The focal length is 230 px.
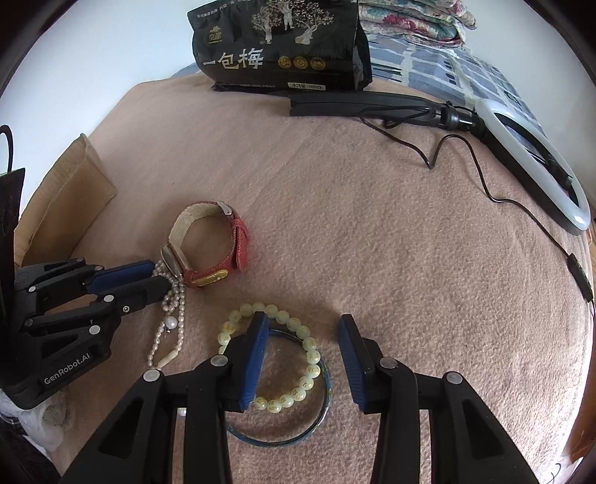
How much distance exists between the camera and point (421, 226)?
0.14 metres

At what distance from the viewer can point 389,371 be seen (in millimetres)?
71

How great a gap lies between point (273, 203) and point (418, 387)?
14.3cm

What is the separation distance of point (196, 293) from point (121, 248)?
9.8 cm

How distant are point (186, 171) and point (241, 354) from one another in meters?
0.18

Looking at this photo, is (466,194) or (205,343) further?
(466,194)

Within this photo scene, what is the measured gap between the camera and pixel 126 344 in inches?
4.91

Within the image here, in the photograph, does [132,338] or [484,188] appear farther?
[484,188]

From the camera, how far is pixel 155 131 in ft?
0.78

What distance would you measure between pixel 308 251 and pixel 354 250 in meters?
0.03

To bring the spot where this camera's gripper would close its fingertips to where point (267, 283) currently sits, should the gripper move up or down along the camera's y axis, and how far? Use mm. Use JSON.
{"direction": "up", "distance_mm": 22}

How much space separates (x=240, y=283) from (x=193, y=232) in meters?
0.06

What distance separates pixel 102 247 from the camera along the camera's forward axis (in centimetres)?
16.3

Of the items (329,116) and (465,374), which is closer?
(465,374)

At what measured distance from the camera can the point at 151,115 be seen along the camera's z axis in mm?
266

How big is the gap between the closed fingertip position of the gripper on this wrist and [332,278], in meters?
0.03

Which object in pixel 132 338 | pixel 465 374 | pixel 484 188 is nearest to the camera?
pixel 465 374

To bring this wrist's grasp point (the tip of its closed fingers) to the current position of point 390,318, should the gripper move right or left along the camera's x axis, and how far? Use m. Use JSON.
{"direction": "right", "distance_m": 0.051}

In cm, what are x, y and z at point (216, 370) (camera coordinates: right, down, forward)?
(-2.9, 3.9, 6.9)

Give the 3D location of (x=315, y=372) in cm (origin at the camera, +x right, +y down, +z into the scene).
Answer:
(0.8, 6.1, 11.2)

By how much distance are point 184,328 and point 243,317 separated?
0.04 metres

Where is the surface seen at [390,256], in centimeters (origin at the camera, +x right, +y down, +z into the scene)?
(5.7, -0.1, 13.8)

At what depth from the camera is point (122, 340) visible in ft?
0.41

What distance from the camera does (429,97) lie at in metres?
0.22

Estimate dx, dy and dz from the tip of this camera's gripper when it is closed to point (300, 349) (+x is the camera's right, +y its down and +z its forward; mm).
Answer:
(-1, 14, -10)

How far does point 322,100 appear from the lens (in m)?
0.19

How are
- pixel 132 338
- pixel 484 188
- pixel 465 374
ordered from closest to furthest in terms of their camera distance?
1. pixel 465 374
2. pixel 132 338
3. pixel 484 188
